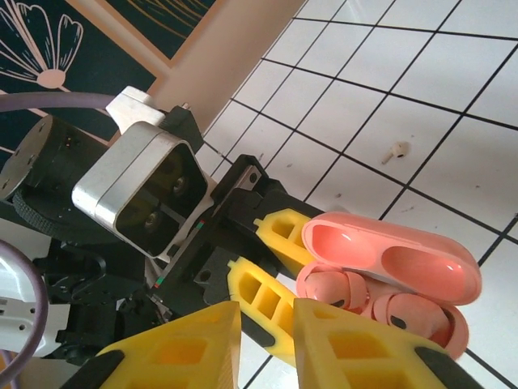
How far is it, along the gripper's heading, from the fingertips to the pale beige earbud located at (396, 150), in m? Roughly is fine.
0.28 m
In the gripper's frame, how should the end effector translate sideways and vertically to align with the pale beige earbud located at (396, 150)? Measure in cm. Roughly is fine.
16 cm right and 4 cm down
